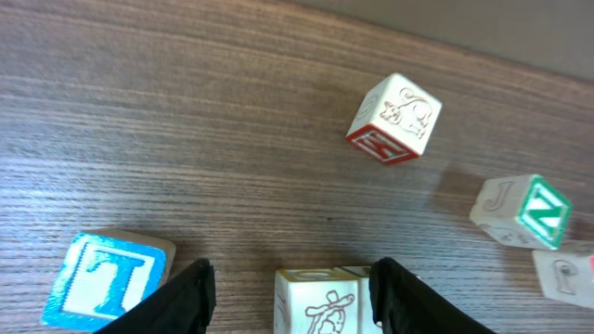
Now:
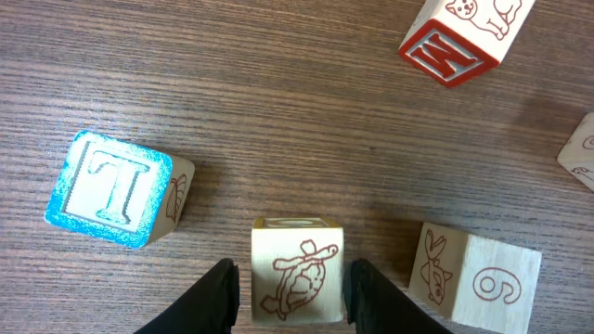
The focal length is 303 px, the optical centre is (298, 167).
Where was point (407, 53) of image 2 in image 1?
[353, 140]
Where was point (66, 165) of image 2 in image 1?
[63, 267]
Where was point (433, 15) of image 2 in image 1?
[371, 120]
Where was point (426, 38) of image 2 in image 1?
[367, 133]
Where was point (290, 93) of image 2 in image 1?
[259, 175]
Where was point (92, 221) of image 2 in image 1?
[89, 316]
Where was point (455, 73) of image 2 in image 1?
[390, 157]
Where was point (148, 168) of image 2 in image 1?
[143, 262]
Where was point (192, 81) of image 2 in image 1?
[172, 168]
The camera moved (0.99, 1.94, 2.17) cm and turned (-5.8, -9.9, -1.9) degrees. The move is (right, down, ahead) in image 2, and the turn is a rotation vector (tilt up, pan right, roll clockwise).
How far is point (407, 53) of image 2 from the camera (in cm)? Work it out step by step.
Match in image 1: (353, 140)
Lens distortion: small
With the camera's turn undone = (353, 140) rotated by (5.8, 9.9, 1.9) degrees = (412, 109)
Shift in y = 109 - 53 = 56 px
Pixels from centre = 109 - 167 = -58 px
Depth = (focal length × move down - pixels from centre × move ahead) / shift = (303 × 1.94 - (-58) × 2.17) / 56 = (587.82 - (-125.86)) / 56 = 713.68 / 56 = 12.7 cm
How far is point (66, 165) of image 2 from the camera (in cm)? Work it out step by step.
Match in image 1: (63, 267)
Lens distortion: small
With the camera's turn undone = (63, 267) rotated by (5.8, 9.9, 1.9) degrees = (140, 219)
Shift in x = 140 - 66 = 74 px
Pixels from centre = 140 - 298 = -158 px
Depth = (focal length × move right - pixels from centre × move ahead) / shift = (303 × 0.99 - (-158) × 2.17) / 74 = (299.97 - (-342.86)) / 74 = 642.83 / 74 = 8.7 cm
